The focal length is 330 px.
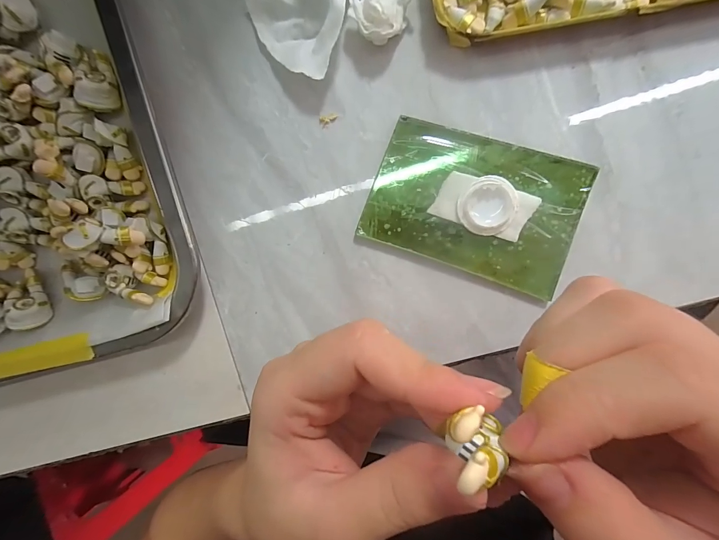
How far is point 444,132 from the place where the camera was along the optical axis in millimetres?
169

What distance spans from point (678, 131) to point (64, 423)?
0.381 meters

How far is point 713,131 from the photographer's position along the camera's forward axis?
160 mm

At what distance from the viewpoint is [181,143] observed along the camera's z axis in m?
0.185

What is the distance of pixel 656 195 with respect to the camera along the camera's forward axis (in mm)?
165

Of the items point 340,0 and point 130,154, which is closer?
point 340,0

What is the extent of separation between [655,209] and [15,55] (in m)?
0.334

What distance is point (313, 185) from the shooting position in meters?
0.180

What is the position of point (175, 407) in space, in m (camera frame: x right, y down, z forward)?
(-0.113, 0.084, 0.204)

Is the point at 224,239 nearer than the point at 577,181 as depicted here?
No

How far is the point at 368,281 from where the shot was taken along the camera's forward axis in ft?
0.594

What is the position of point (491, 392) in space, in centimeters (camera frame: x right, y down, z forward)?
(3.4, 3.1, 8.5)

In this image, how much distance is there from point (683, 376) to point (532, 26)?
16.4 cm

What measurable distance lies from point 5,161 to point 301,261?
0.164m

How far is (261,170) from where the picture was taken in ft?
0.593

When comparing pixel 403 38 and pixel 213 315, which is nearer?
pixel 403 38

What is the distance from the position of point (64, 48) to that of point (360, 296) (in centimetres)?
20.1

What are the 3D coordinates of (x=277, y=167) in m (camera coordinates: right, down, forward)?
(-0.044, -0.055, 0.180)

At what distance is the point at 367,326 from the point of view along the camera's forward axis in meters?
0.100

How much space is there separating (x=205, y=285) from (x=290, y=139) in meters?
0.094

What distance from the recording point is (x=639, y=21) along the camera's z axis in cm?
15.8
